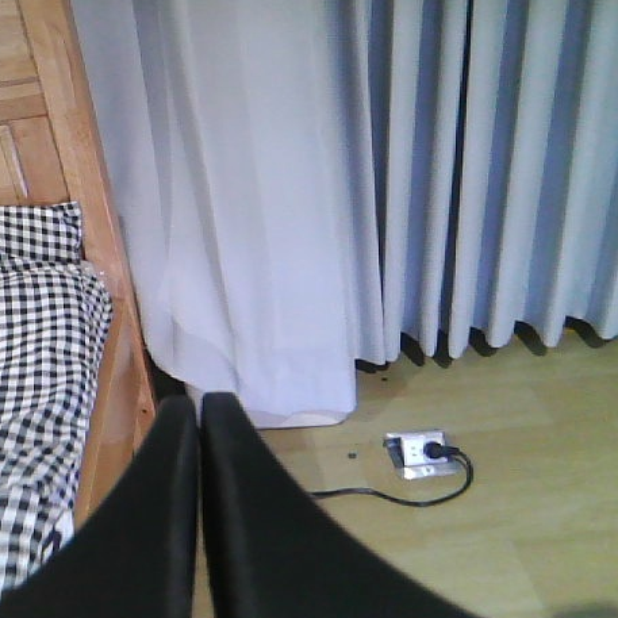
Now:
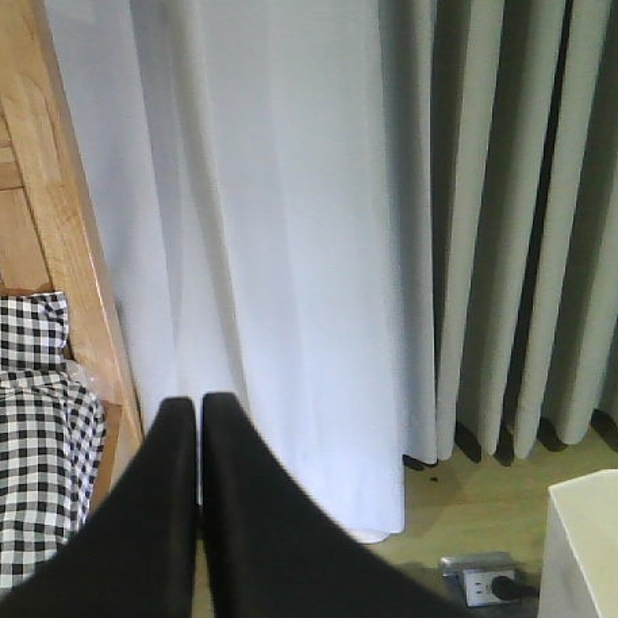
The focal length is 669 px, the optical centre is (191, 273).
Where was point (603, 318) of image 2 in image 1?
[518, 236]
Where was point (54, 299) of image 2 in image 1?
[70, 208]
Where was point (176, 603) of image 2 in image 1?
on the gripper
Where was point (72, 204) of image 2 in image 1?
[85, 128]
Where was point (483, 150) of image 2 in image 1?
[412, 93]
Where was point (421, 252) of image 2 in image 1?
[366, 179]
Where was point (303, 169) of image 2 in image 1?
[267, 105]
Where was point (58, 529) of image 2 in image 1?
[81, 353]
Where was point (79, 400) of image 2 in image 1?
[91, 285]
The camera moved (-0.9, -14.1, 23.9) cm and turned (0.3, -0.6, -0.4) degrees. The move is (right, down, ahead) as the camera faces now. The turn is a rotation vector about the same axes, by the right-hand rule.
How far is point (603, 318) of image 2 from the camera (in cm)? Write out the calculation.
Match in image 1: (518, 236)
Lens distortion: small
Corrected for the turn = (518, 236) rotated by (-0.3, 0.6, 0.4) degrees = (527, 242)
Disparity in x = 527 − 603 = -76 px
Pixels from centre = 527 − 191 = 336 px
Depth = (focal length × move right − pixels from centre × move ahead) ÷ disparity = (669 × (-0.9) − 336 × 23.9) ÷ (-76) = (-602.1 − 8030.4) ÷ (-76) = -8632.5 ÷ (-76) = 113.6 cm
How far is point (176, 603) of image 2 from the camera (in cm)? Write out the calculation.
Match in image 1: it moves with the camera, so can't triangulate
Depth by eye ≈ 6.1 cm
